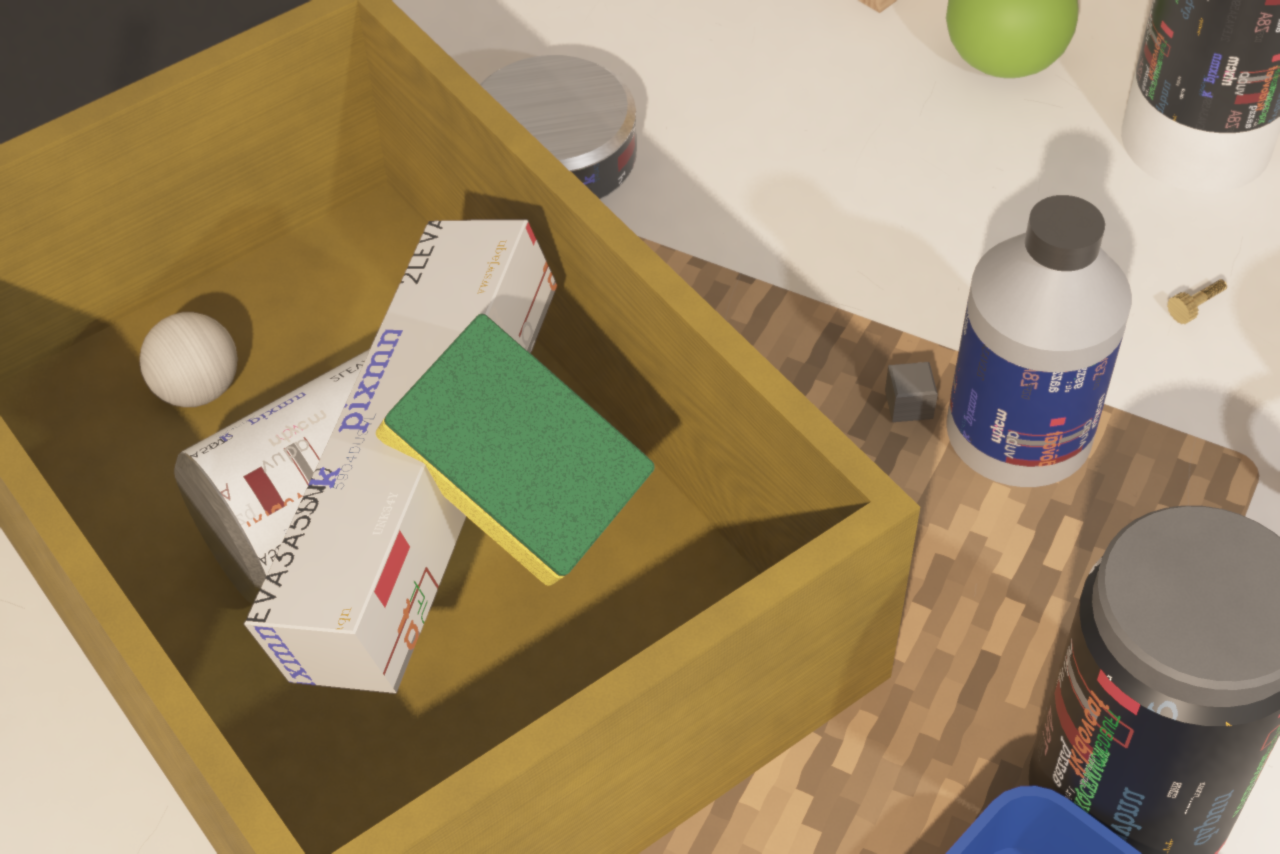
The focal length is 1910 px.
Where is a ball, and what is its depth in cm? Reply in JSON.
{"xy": [188, 359], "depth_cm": 84.6}
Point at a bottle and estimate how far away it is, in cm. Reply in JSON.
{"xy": [1038, 347], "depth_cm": 77.4}
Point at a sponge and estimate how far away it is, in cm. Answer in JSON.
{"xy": [516, 449], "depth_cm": 70.5}
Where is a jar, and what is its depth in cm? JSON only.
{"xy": [1169, 681], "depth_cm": 62.2}
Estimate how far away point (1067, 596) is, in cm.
81.0
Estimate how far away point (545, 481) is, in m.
0.706
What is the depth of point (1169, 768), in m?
0.654
